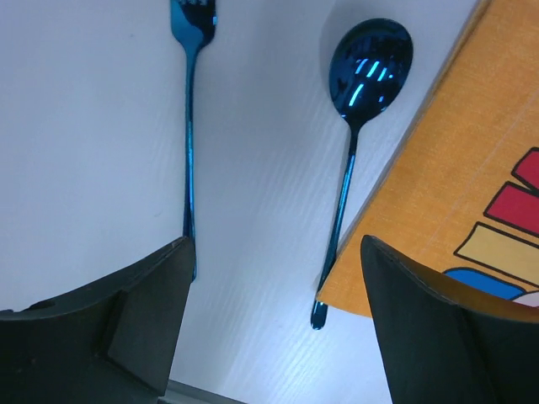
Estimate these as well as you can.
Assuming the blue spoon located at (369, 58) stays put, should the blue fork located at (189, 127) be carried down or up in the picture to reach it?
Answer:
Up
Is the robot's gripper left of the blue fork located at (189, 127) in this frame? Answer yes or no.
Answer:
No
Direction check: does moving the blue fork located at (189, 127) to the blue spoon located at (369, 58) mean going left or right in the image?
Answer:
Right
